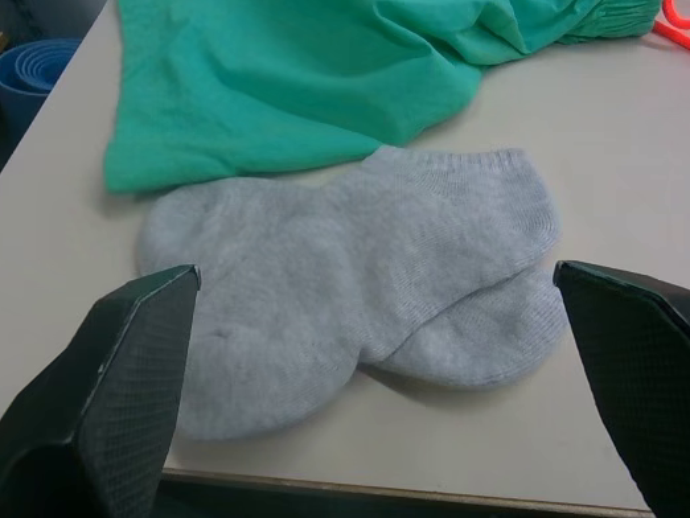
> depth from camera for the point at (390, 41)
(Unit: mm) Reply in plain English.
Measured from the camera, the point at (390, 41) is 240 mm away.
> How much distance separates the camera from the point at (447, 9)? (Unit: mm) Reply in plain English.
In camera coordinates, the point at (447, 9) has a depth of 241 mm.
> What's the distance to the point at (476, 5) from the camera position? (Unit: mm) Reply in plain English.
The point at (476, 5) is at a depth of 243 mm.
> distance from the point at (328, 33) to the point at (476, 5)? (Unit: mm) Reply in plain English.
The point at (476, 5) lies at a distance from the point at (328, 33) of about 72 mm.
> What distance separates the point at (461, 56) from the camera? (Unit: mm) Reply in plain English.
The point at (461, 56) is at a depth of 254 mm.
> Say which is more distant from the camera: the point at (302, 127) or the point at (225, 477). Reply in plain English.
In terms of distance to the camera, between the point at (302, 127) and the point at (225, 477) the larger belongs to the point at (302, 127).
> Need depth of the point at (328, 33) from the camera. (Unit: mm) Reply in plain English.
The depth of the point at (328, 33) is 255 mm.
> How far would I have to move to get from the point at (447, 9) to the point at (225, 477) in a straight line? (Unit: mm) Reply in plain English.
The straight-line distance between the point at (447, 9) and the point at (225, 477) is 218 mm.
